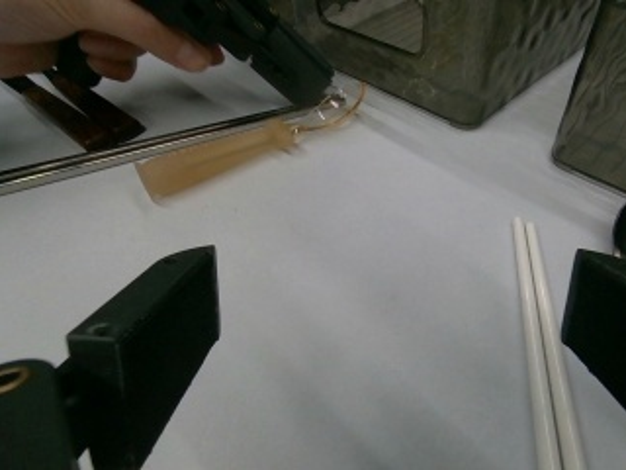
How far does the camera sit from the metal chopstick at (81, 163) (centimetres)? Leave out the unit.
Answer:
24.5
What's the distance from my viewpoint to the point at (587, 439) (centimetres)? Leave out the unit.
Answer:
11.9
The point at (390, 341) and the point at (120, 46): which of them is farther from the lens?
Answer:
point at (120, 46)
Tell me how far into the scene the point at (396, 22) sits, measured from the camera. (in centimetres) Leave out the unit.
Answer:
22.6
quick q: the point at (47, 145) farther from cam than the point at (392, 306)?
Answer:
Yep
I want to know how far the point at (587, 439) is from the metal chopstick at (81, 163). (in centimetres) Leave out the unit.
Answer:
26.4
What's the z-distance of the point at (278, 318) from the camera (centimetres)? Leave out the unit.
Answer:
16.4
